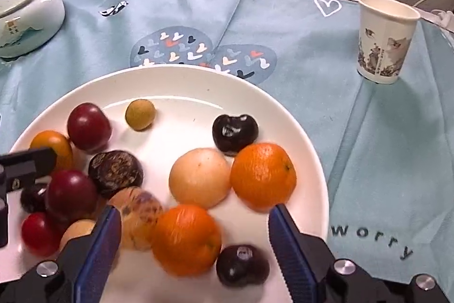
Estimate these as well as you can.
the big orange at (185, 234) grip opening: 4.1 cm.
shallower of the big orange at (185, 234) and the red fruit at (90, 130): The big orange.
lens-to-smooth dark purple fruit at (241, 264) distance: 16.0 cm.
